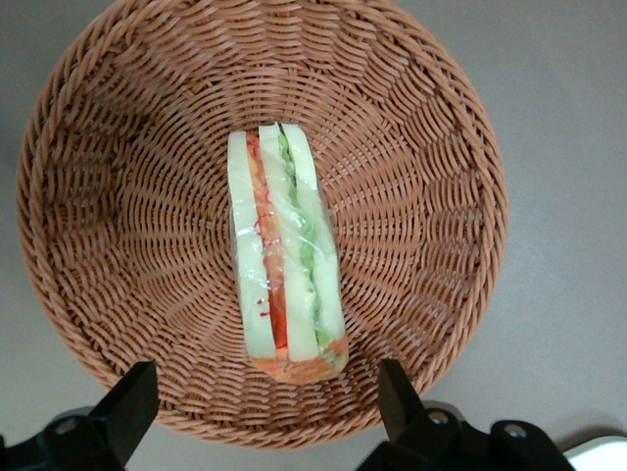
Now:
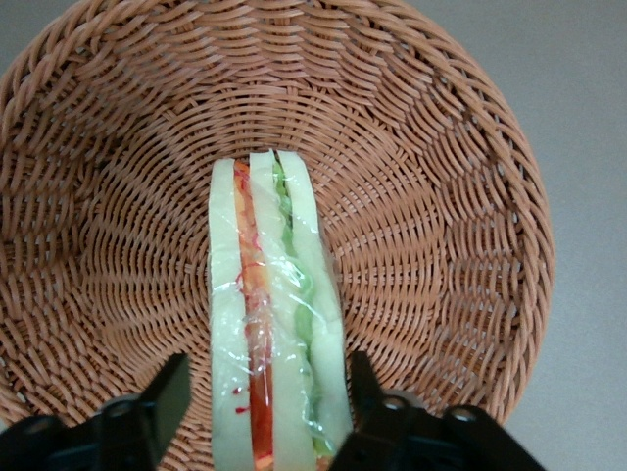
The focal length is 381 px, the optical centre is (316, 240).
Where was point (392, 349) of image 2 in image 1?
[380, 289]
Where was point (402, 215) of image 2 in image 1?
[387, 176]
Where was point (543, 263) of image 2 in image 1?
[499, 212]
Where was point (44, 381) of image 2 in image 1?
[96, 318]
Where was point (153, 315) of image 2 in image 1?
[181, 265]
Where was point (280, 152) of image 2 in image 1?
[284, 125]
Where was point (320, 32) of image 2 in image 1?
[316, 23]
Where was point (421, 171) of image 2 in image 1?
[403, 138]
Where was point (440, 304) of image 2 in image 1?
[420, 251]
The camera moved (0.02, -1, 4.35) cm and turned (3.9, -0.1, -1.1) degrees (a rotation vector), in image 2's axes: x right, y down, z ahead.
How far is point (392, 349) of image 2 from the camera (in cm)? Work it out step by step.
In image 1: (380, 289)
Lens distortion: small
With the camera's turn undone = (380, 289) rotated by (-3.9, 0.1, 1.1) degrees = (380, 317)
Shift in y = 317 - 349 = -32 px
Pixels from centre = 317 - 240 = 77 px
Depth = (focal length · move down - pixels from centre · move ahead) / shift = (381 · (-1) - 77 · 4.35) / (-32) = (-381 - 334.95) / (-32) = -715.95 / (-32) = 22.4 cm
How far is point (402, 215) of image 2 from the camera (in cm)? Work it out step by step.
In image 1: (387, 176)
Lens distortion: small
With the camera's turn undone = (387, 176) rotated by (-3.9, 0.1, 1.1) degrees = (388, 204)
Shift in x = 388 - 402 = -14 px
Pixels from centre = 388 - 316 = 72 px
Depth = (focal length · move right - pixels from centre · move ahead) / shift = (381 · 0.02 - 72 · 4.35) / (-14) = (7.62 - 313.2) / (-14) = -305.58 / (-14) = 21.8 cm
